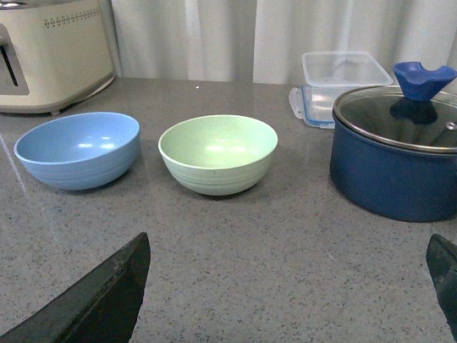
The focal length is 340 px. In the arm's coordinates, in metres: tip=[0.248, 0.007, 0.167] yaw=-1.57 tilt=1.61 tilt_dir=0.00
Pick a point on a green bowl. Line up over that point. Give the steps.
Green bowl: at (217, 154)
Going straight down, the gripper lands: below the image
Offset right in the image ≈ -0.060 m
Offset up in the image ≈ 0.314 m
Image right, in the arm's axes = (cos(yaw), sin(yaw)) = (cos(-1.57), sin(-1.57)) = (0.001, -1.000)
Image up, in the arm's axes = (-sin(yaw), cos(yaw)) = (1.000, 0.001)
Move = offset right × image right + offset up × image up = -0.060 × (0.001, -1.000) + 0.314 × (1.000, 0.001) = (0.314, 0.060) m
New position = tip + move = (0.248, 0.007) + (0.314, 0.060) = (0.562, 0.067) m
Length of the move = √(0.314² + 0.060²) = 0.320 m
Already lined up (within 0.02 m)? 0.320 ≥ 0.02, so no
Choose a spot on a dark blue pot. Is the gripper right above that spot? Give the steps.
Dark blue pot: at (401, 184)
Going straight down, the gripper lands: below the image
Offset right in the image ≈ 0.129 m
Offset up in the image ≈ 0.197 m
Image right, in the arm's axes = (cos(yaw), sin(yaw)) = (cos(-1.57), sin(-1.57)) = (0.001, -1.000)
Image up, in the arm's axes = (-sin(yaw), cos(yaw)) = (1.000, 0.001)
Move = offset right × image right + offset up × image up = 0.129 × (0.001, -1.000) + 0.197 × (1.000, 0.001) = (0.197, -0.129) m
New position = tip + move = (0.248, 0.007) + (0.197, -0.129) = (0.445, -0.122) m
Length of the move = √(0.197² + (-0.129)²) = 0.235 m
Lined up (within 0.02 m)? 0.235 ≥ 0.02, so no
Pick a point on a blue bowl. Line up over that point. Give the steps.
Blue bowl: at (78, 152)
Going straight down, the gripper lands: below the image
Offset right in the image ≈ -0.239 m
Offset up in the image ≈ 0.313 m
Image right, in the arm's axes = (cos(yaw), sin(yaw)) = (cos(-1.57), sin(-1.57)) = (0.001, -1.000)
Image up, in the arm's axes = (-sin(yaw), cos(yaw)) = (1.000, 0.001)
Move = offset right × image right + offset up × image up = -0.239 × (0.001, -1.000) + 0.313 × (1.000, 0.001) = (0.313, 0.239) m
New position = tip + move = (0.248, 0.007) + (0.313, 0.239) = (0.561, 0.246) m
Length of the move = √(0.313² + 0.239²) = 0.394 m
Already lined up (within 0.02 m)? 0.394 ≥ 0.02, so no
